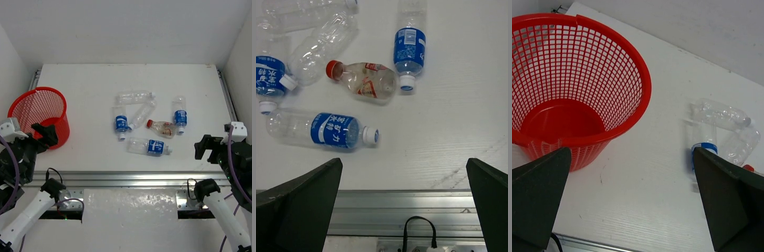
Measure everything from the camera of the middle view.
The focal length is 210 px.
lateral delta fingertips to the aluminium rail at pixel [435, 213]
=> Right 5.4 cm.
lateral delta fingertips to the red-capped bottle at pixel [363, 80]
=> Left 7.8 cm.
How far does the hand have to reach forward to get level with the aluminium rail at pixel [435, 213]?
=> ~5.1 cm.
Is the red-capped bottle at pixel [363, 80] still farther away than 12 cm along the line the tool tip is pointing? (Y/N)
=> Y.
